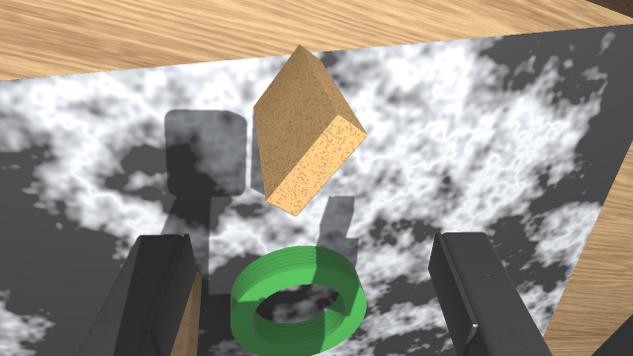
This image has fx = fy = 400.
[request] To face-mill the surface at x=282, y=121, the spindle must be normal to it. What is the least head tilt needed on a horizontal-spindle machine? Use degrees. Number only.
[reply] 0
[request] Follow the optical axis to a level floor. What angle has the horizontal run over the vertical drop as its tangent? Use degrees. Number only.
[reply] 35
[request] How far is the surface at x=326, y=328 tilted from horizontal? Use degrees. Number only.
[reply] 90
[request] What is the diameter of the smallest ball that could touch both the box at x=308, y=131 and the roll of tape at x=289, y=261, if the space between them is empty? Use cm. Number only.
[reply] 11
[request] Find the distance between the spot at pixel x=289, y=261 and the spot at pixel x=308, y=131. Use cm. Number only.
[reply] 16
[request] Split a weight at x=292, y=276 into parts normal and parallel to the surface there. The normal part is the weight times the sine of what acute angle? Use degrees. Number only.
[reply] 89
